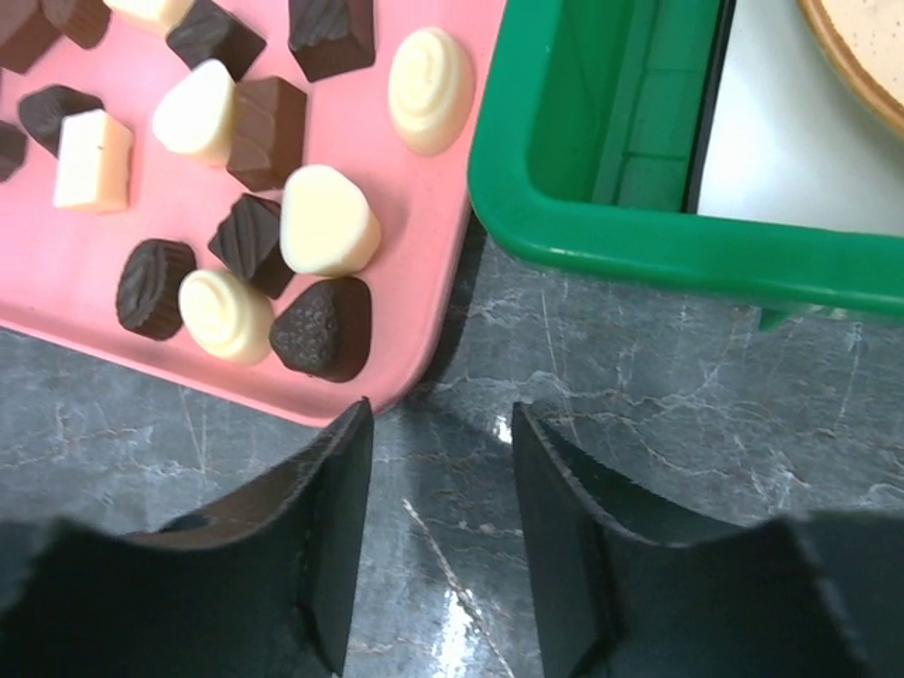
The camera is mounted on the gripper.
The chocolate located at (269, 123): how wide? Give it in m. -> 0.023
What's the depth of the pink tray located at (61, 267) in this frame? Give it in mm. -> 225
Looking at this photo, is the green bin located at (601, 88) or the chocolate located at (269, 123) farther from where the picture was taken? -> chocolate
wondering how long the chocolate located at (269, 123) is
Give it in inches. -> 1.4
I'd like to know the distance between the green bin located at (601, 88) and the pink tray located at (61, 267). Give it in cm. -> 21.8
